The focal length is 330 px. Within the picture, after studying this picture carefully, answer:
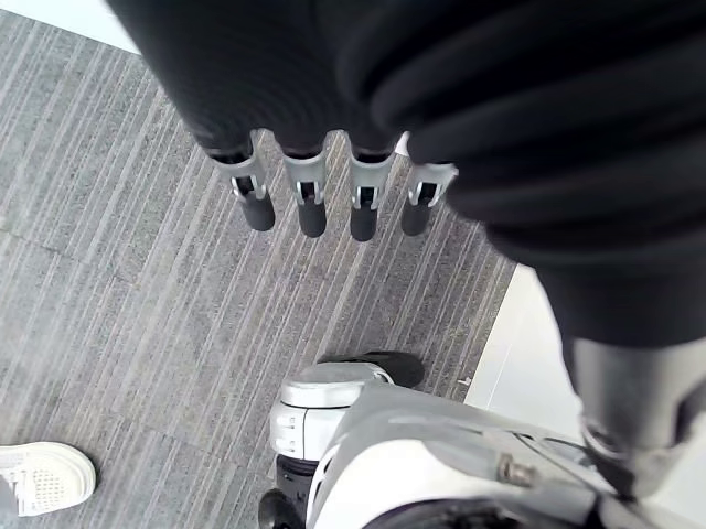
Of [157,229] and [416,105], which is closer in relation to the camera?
[416,105]

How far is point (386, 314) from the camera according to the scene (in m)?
0.60

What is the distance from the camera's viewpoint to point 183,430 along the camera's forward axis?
1.978ft

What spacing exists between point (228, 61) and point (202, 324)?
616 millimetres

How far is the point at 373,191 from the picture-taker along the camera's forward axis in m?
0.18

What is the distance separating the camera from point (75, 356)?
608mm

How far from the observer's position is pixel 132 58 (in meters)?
0.61

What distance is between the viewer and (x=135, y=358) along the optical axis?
606mm

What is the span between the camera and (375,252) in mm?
599

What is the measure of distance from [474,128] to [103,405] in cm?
78.6

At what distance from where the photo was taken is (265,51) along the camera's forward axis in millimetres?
64

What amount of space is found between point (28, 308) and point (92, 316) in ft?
0.41

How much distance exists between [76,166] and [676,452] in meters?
0.84

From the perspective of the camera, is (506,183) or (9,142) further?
(9,142)

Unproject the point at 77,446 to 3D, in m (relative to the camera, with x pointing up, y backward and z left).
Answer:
(-0.320, -0.607, 0.528)

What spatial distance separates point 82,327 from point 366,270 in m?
0.53

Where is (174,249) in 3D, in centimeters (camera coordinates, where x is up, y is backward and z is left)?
(4.4, -60.8, 34.6)

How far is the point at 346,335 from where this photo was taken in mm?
598

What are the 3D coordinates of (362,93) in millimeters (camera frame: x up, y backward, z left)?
(38, -70, 0)

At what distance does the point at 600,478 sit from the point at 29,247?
870 mm

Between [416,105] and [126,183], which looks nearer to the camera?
[416,105]

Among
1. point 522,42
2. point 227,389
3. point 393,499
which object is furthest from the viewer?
point 227,389

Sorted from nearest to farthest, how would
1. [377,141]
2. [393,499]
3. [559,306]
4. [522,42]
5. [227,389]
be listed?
[522,42] → [559,306] → [377,141] → [393,499] → [227,389]
